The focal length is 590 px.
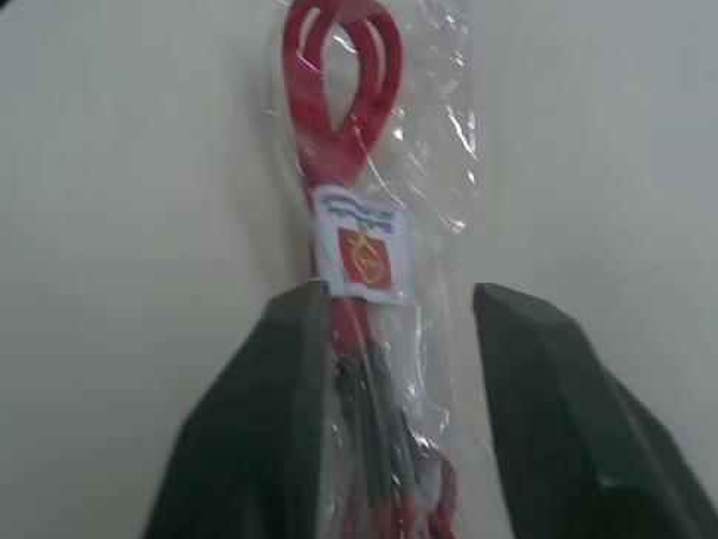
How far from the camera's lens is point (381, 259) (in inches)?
4.86

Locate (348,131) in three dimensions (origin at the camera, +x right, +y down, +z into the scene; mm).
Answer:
(-2, -31, 131)

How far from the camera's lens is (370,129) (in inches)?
5.18

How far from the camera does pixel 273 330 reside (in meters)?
0.077

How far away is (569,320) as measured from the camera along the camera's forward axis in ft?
0.259

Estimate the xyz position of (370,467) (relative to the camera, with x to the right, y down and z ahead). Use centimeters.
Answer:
(0.2, 3.7, 11.1)

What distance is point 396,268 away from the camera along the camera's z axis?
125mm

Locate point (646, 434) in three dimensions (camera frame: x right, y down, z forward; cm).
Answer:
(3.1, 1.8, 6.2)

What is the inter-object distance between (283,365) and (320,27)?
0.097 m

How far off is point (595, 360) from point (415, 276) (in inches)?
2.71

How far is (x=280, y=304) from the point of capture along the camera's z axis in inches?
3.44

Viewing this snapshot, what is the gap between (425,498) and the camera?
11.2cm

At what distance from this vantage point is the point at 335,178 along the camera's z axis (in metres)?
0.129

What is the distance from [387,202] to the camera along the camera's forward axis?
129 millimetres
